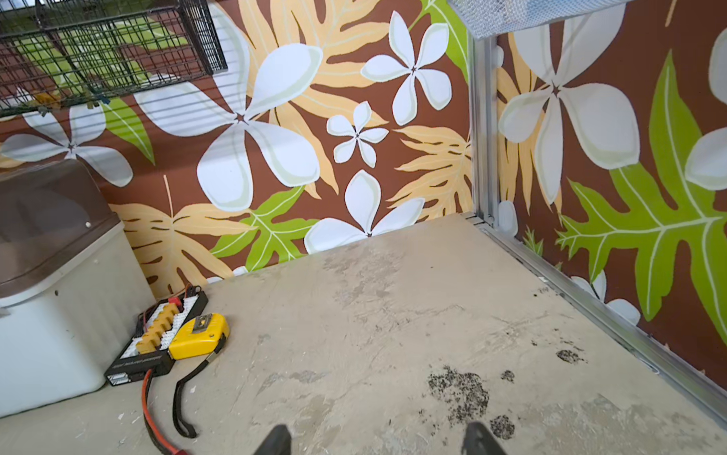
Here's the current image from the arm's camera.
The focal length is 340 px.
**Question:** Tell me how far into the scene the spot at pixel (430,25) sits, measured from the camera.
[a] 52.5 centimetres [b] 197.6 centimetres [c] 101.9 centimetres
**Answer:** a

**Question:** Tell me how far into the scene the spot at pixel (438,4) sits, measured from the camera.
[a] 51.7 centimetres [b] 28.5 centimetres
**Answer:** a

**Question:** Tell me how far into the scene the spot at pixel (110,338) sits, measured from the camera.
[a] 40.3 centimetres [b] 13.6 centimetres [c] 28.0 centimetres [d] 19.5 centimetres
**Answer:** a

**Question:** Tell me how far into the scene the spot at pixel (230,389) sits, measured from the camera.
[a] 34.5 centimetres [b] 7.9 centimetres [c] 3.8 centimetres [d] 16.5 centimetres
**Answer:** a

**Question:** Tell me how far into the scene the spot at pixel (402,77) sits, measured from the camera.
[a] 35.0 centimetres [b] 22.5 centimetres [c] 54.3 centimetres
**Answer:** c

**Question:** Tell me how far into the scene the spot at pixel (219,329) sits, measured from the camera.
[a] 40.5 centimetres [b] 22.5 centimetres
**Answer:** a

